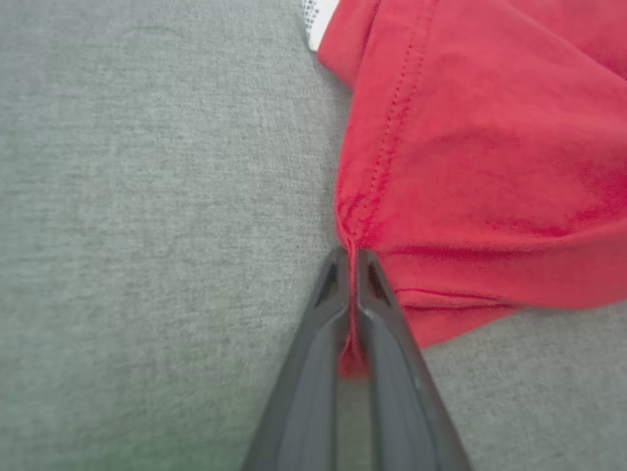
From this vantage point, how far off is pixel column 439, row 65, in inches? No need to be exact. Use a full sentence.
The camera sees pixel column 439, row 65 at a depth of 4 in.
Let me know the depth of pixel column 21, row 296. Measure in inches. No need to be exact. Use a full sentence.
In camera coordinates, pixel column 21, row 296 has a depth of 3 in.
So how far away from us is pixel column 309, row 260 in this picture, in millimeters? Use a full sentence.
Pixel column 309, row 260 sits 96 mm from the camera.
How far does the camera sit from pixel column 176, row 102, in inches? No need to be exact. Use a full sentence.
Measured from the camera, pixel column 176, row 102 is 4 in away.
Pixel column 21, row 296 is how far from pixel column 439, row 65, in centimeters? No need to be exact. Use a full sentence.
The segment joining pixel column 439, row 65 and pixel column 21, row 296 has a length of 14 cm.
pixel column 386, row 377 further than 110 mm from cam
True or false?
False.
